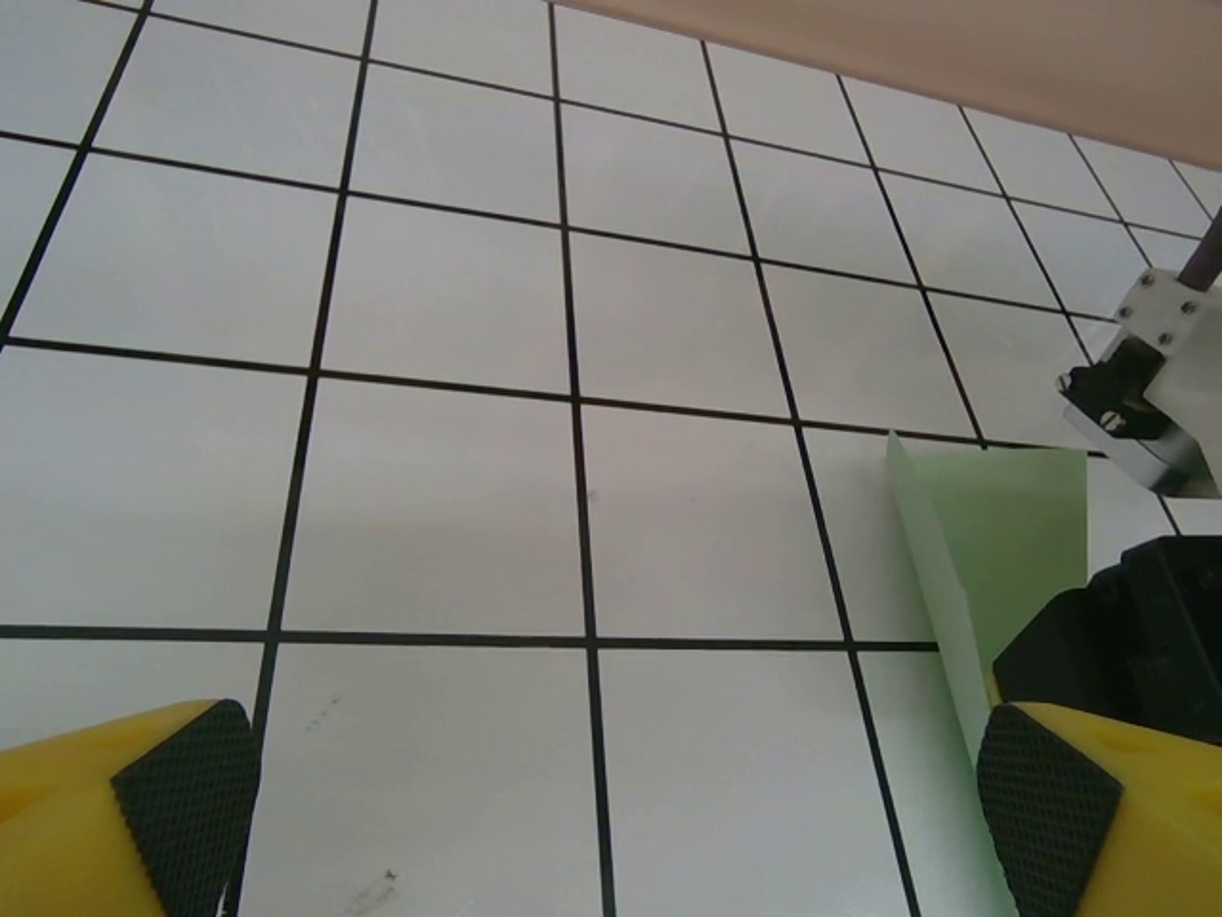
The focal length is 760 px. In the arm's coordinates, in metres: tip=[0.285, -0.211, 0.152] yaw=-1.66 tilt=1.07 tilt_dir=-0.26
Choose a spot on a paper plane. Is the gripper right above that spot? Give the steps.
Paper plane: pixel (993, 535)
Spot straight below the gripper: (458, 860)
Gap right in the image ≈ 0.200 m
Gap up in the image ≈ 0.122 m
Image right, in the arm's axes = (cos(yaw), sin(yaw)) = (cos(-1.66), sin(-1.66)) = (-0.089, -0.996)
Image up, in the arm's axes = (-sin(yaw), cos(yaw)) = (0.996, -0.089)
Move = gap right × image right + gap up × image up = 0.200 × (-0.089, -0.996) + 0.122 × (0.996, -0.089) = (0.104, -0.210) m
New position = tip + move = (0.285, -0.211) + (0.104, -0.210) = (0.389, -0.421) m
Length of the move = √(0.104² + (-0.210)²) = 0.234 m
Lined up (within 0.02 m)? 0.234 ≥ 0.02, so no
